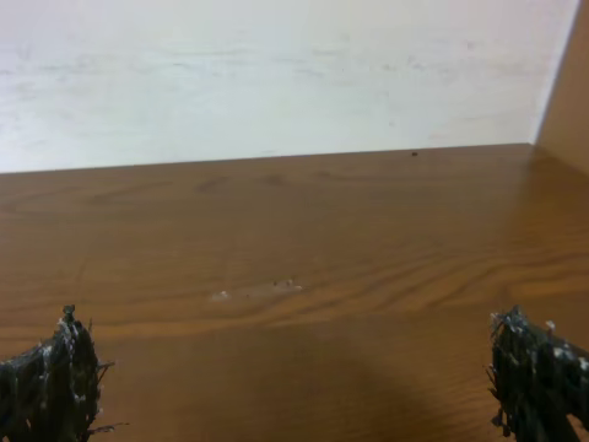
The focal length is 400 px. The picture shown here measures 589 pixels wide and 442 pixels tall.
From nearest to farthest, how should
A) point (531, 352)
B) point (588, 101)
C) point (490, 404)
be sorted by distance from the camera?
point (531, 352), point (490, 404), point (588, 101)

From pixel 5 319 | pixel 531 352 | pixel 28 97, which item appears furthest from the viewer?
pixel 28 97

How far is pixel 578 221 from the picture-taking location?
45.4cm

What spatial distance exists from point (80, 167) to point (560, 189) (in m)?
0.660

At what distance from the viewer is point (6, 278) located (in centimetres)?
37.1

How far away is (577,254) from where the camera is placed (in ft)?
1.312

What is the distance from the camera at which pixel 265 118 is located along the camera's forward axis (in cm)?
57.9

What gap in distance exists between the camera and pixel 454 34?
56.1 centimetres

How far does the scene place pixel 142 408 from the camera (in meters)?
0.260

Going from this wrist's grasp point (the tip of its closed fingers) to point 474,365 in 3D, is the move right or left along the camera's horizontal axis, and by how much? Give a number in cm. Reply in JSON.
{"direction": "right", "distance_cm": 13.1}

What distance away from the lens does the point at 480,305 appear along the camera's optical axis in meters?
0.340

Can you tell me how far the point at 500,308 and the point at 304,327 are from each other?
0.166 m

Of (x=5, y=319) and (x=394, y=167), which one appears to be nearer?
(x=5, y=319)

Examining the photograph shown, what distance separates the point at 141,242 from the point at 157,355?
15.6 centimetres

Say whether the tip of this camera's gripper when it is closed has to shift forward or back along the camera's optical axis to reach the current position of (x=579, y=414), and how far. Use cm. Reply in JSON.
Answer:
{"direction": "back", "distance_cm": 3.0}

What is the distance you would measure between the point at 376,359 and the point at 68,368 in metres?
0.245

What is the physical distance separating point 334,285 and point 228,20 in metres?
0.367

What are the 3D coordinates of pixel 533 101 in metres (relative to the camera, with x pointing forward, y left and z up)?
(0.632, -0.378, 0.190)

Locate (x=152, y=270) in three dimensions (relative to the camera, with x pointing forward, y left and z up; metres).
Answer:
(0.378, 0.136, -0.048)

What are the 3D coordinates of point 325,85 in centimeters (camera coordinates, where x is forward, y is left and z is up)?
(56.7, -4.4, 19.3)

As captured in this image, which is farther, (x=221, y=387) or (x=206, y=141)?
(x=206, y=141)

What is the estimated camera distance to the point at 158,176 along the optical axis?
553 mm

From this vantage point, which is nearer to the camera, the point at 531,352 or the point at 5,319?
the point at 531,352

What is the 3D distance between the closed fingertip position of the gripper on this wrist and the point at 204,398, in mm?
200

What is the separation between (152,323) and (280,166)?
0.319 meters

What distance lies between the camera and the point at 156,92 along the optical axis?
536 mm

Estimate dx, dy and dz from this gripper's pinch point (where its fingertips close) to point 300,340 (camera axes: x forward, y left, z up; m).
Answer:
(0.212, -0.006, -0.058)
